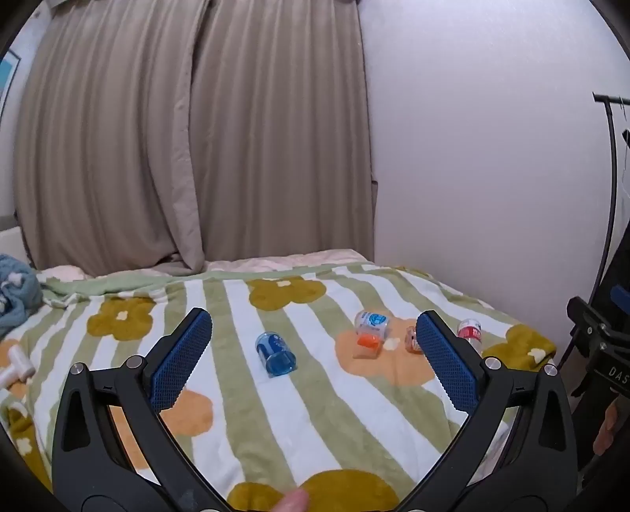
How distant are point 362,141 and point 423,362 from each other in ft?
3.741

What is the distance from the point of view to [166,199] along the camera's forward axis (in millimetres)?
807

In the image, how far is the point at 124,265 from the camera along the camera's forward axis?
840mm

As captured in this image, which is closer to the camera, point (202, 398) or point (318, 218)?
point (202, 398)

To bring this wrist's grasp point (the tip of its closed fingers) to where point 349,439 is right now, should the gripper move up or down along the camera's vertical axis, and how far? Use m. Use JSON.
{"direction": "down", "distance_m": 0.258}

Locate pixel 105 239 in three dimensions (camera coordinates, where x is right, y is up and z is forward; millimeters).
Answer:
(-948, 19, 796)

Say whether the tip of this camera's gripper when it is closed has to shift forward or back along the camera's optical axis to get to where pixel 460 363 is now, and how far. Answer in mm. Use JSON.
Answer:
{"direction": "back", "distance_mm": 64}

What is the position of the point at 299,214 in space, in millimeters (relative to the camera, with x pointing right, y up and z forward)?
(-81, 153, 1235)

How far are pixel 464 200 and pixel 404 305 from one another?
1.616 feet

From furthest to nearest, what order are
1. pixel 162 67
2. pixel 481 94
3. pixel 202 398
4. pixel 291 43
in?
pixel 291 43
pixel 162 67
pixel 481 94
pixel 202 398

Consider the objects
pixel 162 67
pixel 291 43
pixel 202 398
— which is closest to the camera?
pixel 202 398

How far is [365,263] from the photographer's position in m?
0.920

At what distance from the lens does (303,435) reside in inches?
11.19

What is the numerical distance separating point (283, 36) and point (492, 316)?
151.3 cm

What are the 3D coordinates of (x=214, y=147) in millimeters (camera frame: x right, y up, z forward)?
(-463, 443, 987)

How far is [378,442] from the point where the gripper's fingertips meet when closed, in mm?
307

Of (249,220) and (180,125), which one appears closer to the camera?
(180,125)

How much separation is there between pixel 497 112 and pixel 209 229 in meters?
1.291

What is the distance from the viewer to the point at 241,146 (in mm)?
1043

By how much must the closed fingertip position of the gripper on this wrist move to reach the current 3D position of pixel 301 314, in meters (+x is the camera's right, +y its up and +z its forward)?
(-0.035, -0.149, 0.481)

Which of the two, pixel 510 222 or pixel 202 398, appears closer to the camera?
pixel 202 398

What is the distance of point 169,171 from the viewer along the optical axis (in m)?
0.790

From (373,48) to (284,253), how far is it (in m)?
1.282

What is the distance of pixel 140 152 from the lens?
2.583 ft

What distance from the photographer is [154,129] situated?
0.752 m

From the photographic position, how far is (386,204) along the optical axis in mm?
1217

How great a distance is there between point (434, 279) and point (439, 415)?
0.501m
